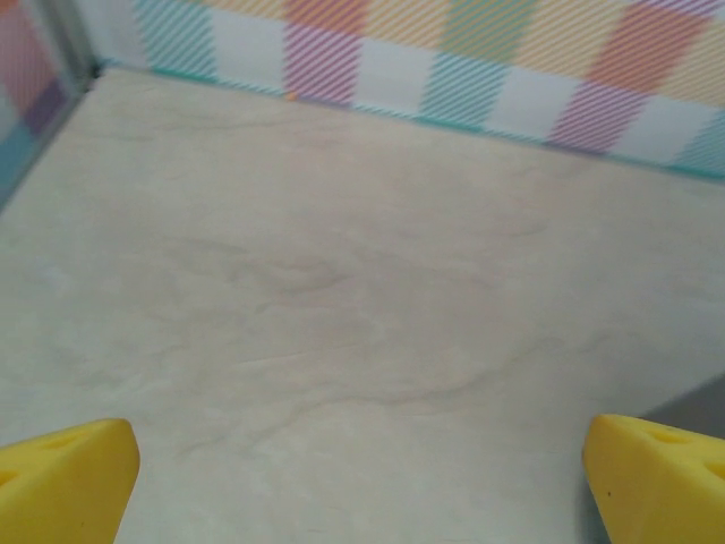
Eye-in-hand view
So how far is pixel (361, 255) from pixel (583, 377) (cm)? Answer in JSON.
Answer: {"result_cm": 23.0}
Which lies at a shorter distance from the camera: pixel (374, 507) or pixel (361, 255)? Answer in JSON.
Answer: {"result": "pixel (374, 507)"}
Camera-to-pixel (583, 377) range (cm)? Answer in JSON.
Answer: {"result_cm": 39.5}
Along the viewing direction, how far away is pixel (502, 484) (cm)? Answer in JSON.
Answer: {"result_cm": 33.7}
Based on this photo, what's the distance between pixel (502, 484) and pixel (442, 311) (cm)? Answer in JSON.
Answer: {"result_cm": 15.0}
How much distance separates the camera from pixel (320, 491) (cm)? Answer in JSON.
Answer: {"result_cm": 31.8}
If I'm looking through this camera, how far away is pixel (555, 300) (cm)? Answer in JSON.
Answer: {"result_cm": 43.6}
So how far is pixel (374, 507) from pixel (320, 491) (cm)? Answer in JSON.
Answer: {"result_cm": 4.1}
